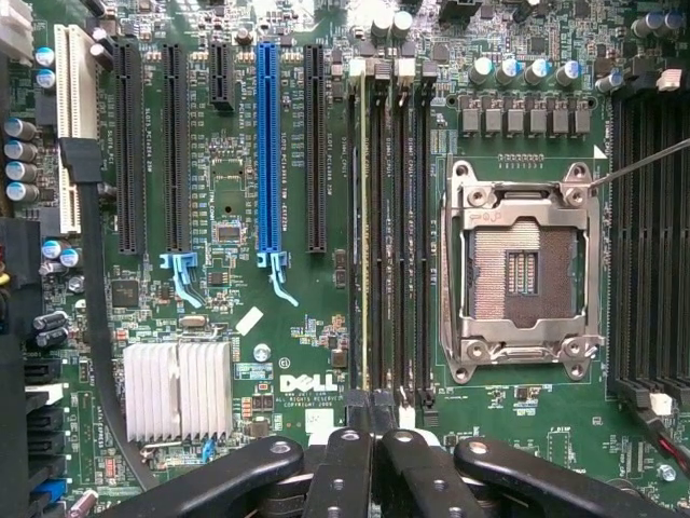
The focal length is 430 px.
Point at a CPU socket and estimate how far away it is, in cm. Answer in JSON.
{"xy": [519, 275], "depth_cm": 19.6}
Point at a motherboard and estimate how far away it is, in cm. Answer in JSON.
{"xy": [348, 202], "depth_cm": 19.4}
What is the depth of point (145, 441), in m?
0.190
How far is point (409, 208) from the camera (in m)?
0.193
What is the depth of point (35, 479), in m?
0.177
